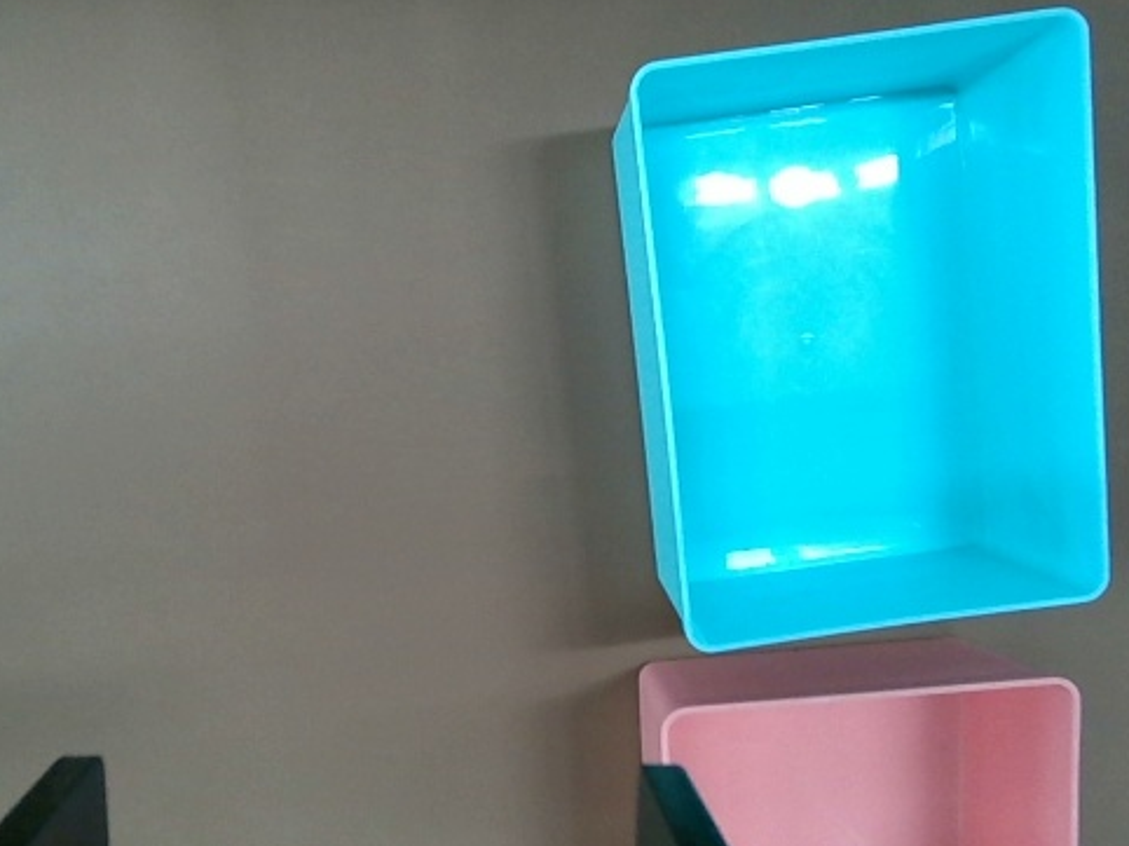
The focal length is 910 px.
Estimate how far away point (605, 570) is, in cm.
60.3
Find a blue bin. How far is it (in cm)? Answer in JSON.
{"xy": [858, 214], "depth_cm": 58.0}
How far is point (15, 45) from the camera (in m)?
0.561
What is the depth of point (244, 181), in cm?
57.2
